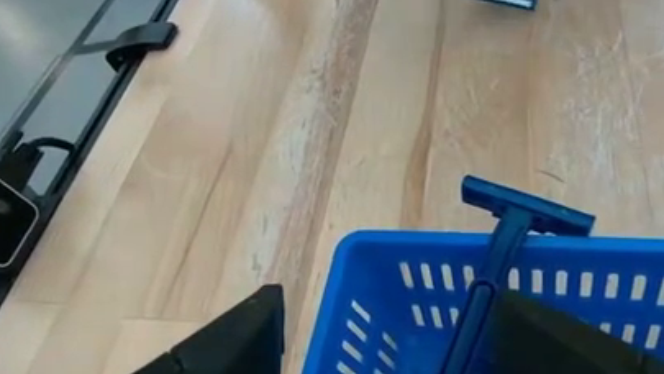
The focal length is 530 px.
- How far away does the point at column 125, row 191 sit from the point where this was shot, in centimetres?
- Maybe 32.0 centimetres.
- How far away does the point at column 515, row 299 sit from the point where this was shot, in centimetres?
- Maybe 9.5 centimetres.
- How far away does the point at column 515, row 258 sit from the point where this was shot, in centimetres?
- Maybe 15.8 centimetres.
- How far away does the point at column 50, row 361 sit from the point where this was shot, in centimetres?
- Maybe 25.6 centimetres.
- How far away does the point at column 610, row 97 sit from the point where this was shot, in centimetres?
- Maybe 25.2 centimetres.
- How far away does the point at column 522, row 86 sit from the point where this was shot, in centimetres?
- Maybe 27.4 centimetres.
